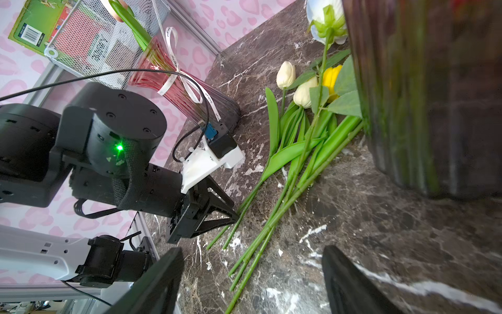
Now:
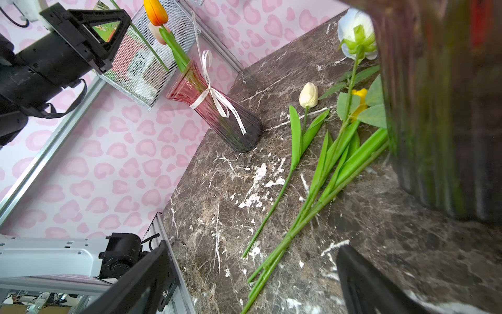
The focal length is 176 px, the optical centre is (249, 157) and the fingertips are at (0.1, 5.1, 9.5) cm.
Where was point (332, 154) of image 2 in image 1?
[310, 137]
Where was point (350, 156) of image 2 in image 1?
[327, 138]
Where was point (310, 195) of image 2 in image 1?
[288, 181]
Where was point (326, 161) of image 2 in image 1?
[304, 145]
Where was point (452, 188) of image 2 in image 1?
[426, 166]
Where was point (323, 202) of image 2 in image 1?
[301, 188]
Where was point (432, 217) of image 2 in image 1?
[406, 197]
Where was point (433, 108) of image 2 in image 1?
[406, 82]
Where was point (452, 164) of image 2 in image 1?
[426, 141]
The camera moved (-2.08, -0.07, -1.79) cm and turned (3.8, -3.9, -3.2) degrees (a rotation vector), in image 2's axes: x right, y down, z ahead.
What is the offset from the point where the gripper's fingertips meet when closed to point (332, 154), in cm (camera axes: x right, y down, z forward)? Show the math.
Same point in image 1: (310, 137)
Lens distortion: small
Without the rotation = (310, 137) rotated by (-3.8, 3.9, 3.2) degrees = (324, 152)
Parallax in x = 324 - 332 = -8 px, too small to triangulate
Depth: about 25.4 cm
Right of the camera: about 12.1 cm
Down from the camera: about -0.3 cm
Offset = (right, down, depth) - fingertips = (12.1, -0.3, 25.4) - (0.1, 5.1, 9.5) = (12.0, -5.4, 15.9) cm
If I closed now, would that point be between the fingertips? no
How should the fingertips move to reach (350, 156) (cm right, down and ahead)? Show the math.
Same point in image 1: (327, 138)
Lens distortion: small
Without the rotation = (327, 138) rotated by (-3.8, 3.9, 3.2) degrees = (342, 154)
Parallax in x = 342 - 350 = -8 px, too small to triangulate
Depth: about 23.5 cm
Right of the camera = (x - centre x) * depth / focal length = (350 - 249) * 23.5 / 176 = 13.5 cm
Down from the camera = (y - centre y) * depth / focal length = (156 - 157) * 23.5 / 176 = -0.1 cm
Offset = (right, down, depth) - fingertips = (13.5, -0.1, 23.5) - (0.1, 5.1, 9.5) = (13.4, -5.2, 14.0) cm
If I closed now, would that point be between the fingertips? no
